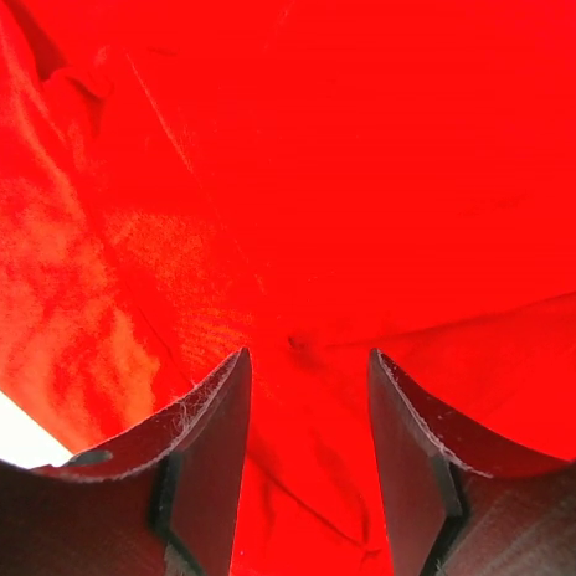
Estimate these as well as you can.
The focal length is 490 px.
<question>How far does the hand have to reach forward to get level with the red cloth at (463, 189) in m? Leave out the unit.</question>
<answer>0.039</answer>
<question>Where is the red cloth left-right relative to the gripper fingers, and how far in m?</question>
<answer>0.047 to the right</answer>
